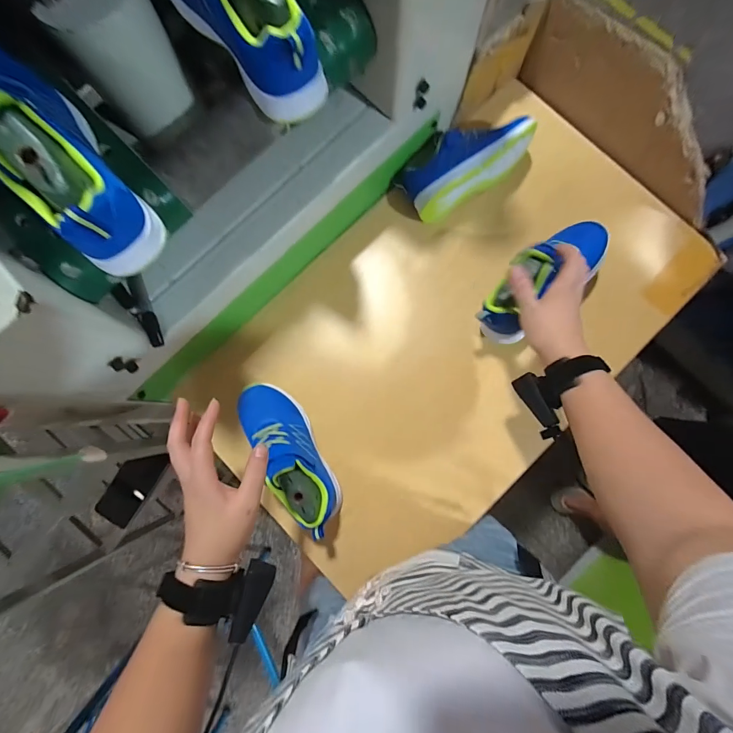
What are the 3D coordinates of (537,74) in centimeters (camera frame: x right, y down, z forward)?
(28.9, -49.4, 60.6)

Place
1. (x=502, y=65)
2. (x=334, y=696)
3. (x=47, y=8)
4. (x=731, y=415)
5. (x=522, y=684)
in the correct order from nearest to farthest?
(x=522, y=684) → (x=334, y=696) → (x=47, y=8) → (x=502, y=65) → (x=731, y=415)

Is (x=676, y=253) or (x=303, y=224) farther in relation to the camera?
(x=676, y=253)

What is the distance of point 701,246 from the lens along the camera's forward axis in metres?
0.575

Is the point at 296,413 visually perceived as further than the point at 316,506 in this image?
Yes

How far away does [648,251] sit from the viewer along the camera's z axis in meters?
0.587

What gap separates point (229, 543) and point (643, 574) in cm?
37.6

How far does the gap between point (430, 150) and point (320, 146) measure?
187 millimetres

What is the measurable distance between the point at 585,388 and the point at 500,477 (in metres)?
0.218

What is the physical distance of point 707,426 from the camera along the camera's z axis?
1375 millimetres

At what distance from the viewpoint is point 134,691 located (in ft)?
0.979

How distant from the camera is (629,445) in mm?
354

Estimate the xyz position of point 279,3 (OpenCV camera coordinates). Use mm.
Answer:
(-69, -288, 284)

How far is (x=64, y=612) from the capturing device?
4.101ft

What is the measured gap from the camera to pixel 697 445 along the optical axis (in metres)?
1.411

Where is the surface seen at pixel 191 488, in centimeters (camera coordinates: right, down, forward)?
(-17.3, 12.0, 35.5)

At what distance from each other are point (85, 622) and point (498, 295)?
1762mm

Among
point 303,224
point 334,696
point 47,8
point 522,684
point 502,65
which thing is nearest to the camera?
point 522,684

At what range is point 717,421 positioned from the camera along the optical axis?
1338 millimetres

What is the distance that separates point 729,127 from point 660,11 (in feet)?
2.066

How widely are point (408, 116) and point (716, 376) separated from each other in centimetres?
147.9

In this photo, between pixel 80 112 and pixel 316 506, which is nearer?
pixel 80 112

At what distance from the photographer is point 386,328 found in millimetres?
596
